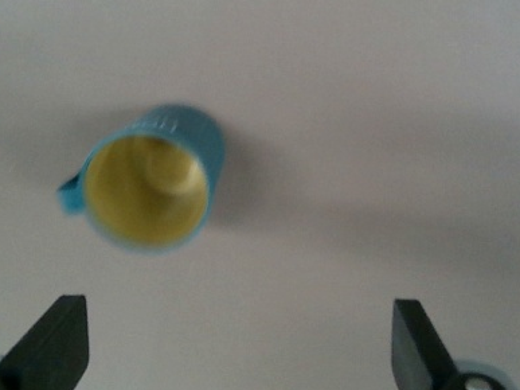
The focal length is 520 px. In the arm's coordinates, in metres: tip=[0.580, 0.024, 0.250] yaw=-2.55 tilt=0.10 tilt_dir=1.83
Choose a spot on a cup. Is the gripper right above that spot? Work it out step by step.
Cup: at (152, 182)
Where the gripper would land: (271, 129)
Offset right in the image ≈ -0.097 m
Offset up in the image ≈ -0.042 m
Image right, in the arm's axes = (cos(yaw), sin(yaw)) = (cos(-2.55), sin(-2.55)) = (-0.830, -0.558)
Image up, in the arm's axes = (-sin(yaw), cos(yaw)) = (0.558, -0.830)
Move = offset right × image right + offset up × image up = -0.097 × (-0.830, -0.558) + (-0.042) × (0.558, -0.830) = (0.057, 0.089) m
Goal = tip + move = (0.580, 0.024) + (0.057, 0.089) = (0.637, 0.113) m
Length of the move = √(0.057² + 0.089²) = 0.106 m
Lined up (within 0.02 m)? 0.106 ≥ 0.02, so no
